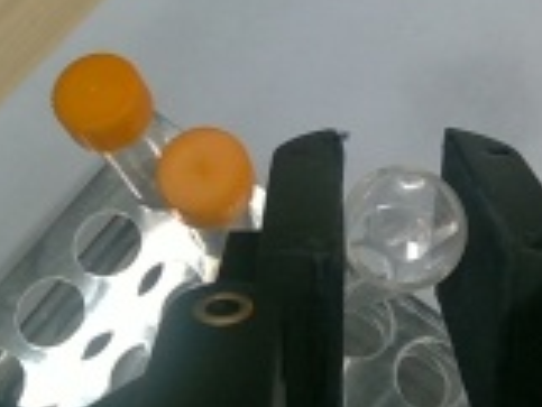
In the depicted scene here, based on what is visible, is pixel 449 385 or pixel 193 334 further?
pixel 449 385

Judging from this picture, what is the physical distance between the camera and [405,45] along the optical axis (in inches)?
12.01

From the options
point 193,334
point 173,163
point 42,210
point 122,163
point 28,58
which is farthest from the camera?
point 28,58

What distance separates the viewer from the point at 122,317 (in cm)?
20.5

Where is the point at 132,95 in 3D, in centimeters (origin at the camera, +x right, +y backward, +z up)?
(-3.1, -16.5, 2.4)

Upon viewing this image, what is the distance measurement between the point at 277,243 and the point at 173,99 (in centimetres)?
23.2

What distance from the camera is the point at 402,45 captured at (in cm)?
30.5

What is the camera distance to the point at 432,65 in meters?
0.302

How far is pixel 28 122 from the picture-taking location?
1.002ft

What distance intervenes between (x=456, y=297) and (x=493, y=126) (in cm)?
21.1

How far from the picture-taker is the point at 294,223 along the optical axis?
0.085 meters

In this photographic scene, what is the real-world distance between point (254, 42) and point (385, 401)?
0.172 m

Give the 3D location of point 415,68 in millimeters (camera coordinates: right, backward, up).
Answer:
(61, -302, 57)

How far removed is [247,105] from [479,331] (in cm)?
22.5

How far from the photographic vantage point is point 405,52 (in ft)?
0.999

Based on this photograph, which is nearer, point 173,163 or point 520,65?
point 173,163

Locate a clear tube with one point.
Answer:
(402, 227)

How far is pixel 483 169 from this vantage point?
3.67 inches
